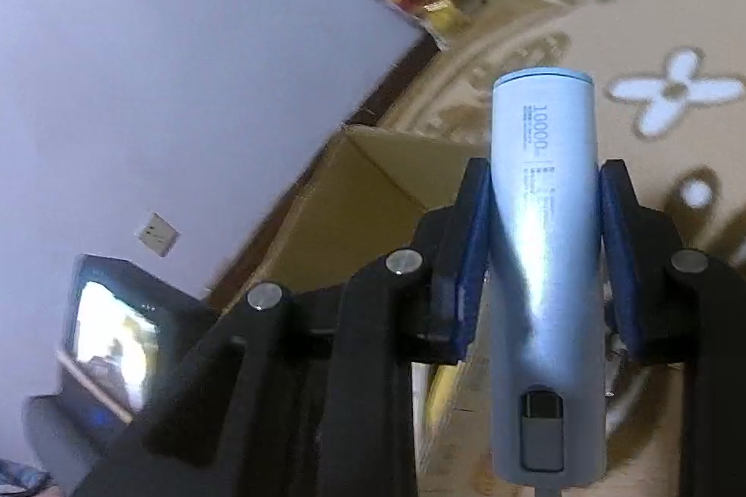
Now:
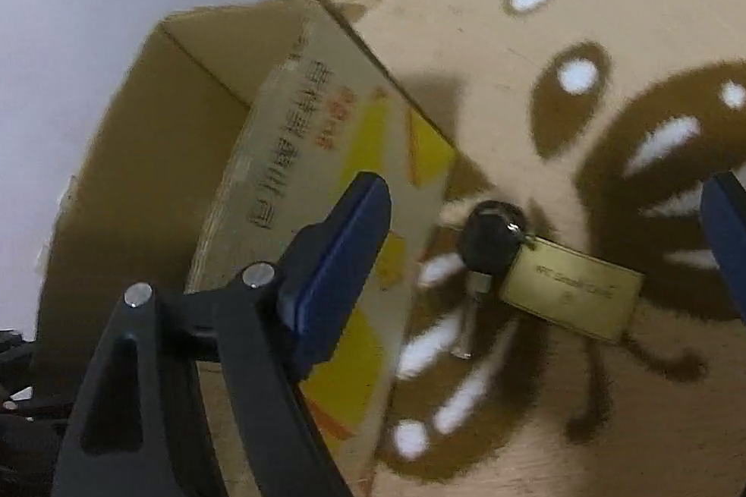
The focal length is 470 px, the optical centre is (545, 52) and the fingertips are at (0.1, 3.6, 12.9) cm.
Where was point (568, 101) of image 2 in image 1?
[689, 212]
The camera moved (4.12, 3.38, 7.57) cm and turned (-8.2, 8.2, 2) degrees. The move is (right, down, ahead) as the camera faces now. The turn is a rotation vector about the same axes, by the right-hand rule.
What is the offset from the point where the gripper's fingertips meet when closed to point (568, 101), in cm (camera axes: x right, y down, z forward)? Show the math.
Same point in image 1: (689, 212)
Lens distortion: too large to triangulate
Depth by eye: about 21.6 cm
Right of the camera = (x - centre x) * depth / focal length = (568 - 545) * 21.6 / 470 = 1.1 cm
Down from the camera = (y - centre y) * depth / focal length = (101 - 52) * 21.6 / 470 = 2.3 cm
From the fingertips = (right, down, depth) - fingertips = (1.1, 2.3, 21.6) - (0.1, 3.6, 12.9) = (1.0, -1.3, 8.7) cm
Between the fingers? no
